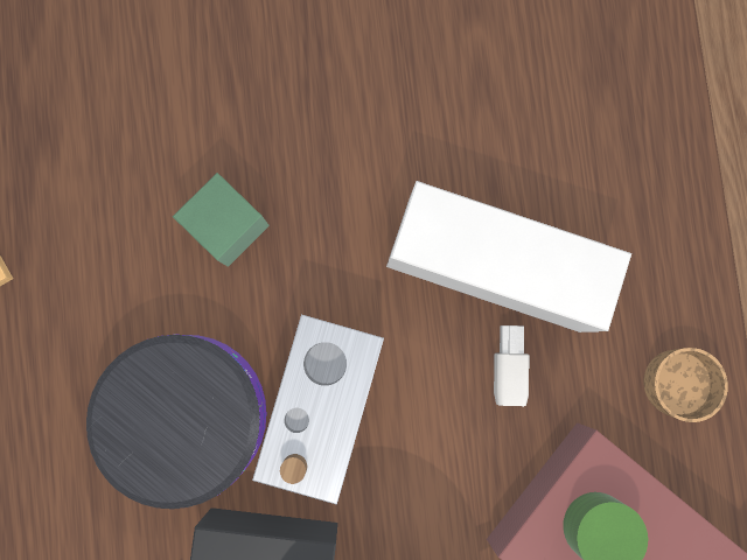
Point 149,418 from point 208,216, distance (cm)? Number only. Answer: 10.3
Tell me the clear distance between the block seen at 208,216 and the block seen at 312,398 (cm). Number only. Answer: 5.0
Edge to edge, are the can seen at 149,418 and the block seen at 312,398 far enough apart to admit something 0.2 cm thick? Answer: Yep
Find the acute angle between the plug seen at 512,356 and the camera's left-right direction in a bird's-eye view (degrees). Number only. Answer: 88
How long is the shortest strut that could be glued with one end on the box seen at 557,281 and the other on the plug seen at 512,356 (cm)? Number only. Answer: 0.8
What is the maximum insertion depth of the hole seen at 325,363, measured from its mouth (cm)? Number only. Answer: 1.6
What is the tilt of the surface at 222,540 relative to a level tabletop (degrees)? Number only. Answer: 0
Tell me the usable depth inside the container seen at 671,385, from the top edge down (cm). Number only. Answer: 1.3
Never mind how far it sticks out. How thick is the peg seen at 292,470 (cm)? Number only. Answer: 1.2
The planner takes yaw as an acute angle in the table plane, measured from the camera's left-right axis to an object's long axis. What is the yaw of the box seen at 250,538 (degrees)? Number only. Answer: 7
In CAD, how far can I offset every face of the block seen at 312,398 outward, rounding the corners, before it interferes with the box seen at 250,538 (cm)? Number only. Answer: 1.9
